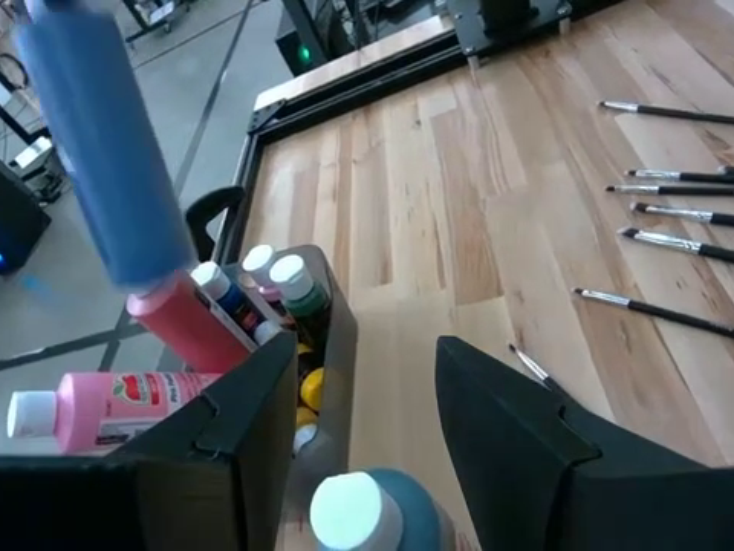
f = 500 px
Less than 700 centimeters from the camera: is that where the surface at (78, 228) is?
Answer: yes
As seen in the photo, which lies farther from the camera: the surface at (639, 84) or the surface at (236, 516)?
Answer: In this photo, of the surface at (639, 84) and the surface at (236, 516), the more distant one is the surface at (639, 84).
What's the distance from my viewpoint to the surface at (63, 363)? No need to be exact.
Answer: The depth of the surface at (63, 363) is 206 centimeters.
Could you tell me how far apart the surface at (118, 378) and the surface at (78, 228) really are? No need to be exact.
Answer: The segment joining the surface at (118, 378) and the surface at (78, 228) has a length of 309 centimeters.
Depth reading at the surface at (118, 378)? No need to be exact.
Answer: Along the camera's viewing axis, the surface at (118, 378) is 31 centimeters out.
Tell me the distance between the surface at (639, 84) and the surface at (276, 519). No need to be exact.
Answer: The distance of the surface at (639, 84) from the surface at (276, 519) is about 54 centimeters.
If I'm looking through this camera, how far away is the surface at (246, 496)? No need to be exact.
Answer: The depth of the surface at (246, 496) is 6 centimeters.
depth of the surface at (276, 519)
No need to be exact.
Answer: Seen from the camera, the surface at (276, 519) lies at a depth of 8 centimeters.
